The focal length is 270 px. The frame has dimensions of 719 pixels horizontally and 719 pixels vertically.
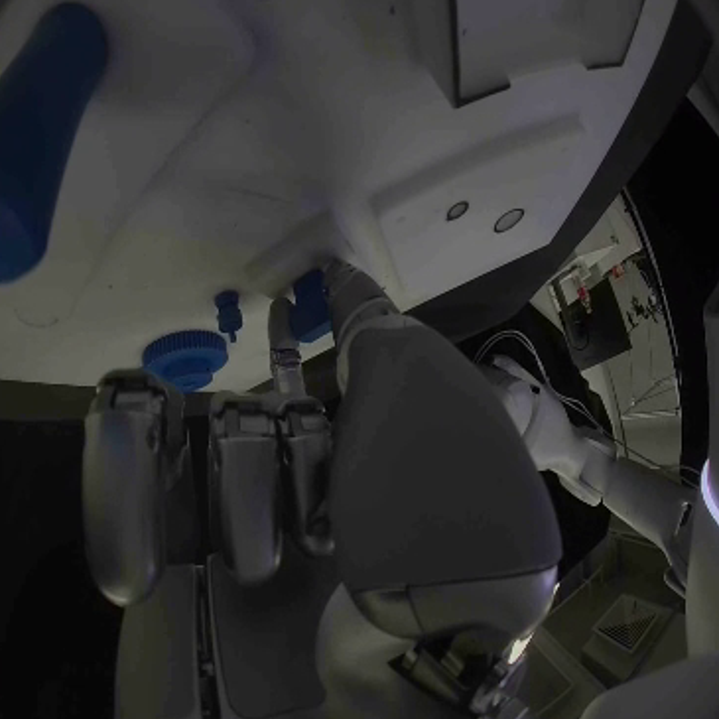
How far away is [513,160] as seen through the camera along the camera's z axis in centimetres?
10.1

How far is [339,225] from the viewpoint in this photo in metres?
0.113

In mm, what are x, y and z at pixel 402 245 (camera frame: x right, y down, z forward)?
(24, -50, 141)

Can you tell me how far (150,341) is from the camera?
13.5 centimetres

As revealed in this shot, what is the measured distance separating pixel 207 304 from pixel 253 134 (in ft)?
0.299

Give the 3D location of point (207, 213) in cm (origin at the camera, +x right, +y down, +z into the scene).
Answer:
(-5.6, -4.4, 8.3)

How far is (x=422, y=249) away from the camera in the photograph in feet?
0.499

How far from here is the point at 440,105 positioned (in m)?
0.075

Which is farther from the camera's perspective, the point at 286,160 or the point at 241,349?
the point at 241,349

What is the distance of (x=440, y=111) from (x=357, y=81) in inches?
1.33

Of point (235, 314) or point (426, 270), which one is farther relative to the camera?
point (426, 270)

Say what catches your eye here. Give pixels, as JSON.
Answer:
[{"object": "blue cylinder", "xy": [16, 138]}]

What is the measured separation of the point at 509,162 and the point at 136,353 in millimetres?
233

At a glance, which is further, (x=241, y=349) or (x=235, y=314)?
(x=241, y=349)

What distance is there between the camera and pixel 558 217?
0.171 m

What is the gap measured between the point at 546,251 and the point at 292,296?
0.276 metres

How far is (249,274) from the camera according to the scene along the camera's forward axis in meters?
0.121

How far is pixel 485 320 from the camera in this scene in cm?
48.3
